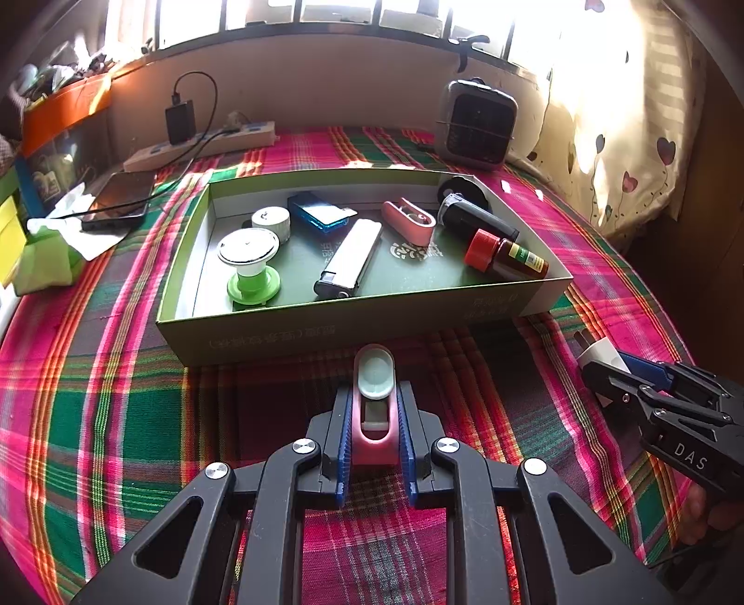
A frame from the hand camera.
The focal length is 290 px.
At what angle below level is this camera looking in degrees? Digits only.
47
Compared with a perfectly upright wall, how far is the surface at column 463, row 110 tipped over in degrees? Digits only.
7
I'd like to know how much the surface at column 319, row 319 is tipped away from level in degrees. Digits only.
88
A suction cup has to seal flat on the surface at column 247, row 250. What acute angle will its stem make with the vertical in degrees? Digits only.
2
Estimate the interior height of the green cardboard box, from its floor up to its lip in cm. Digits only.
3
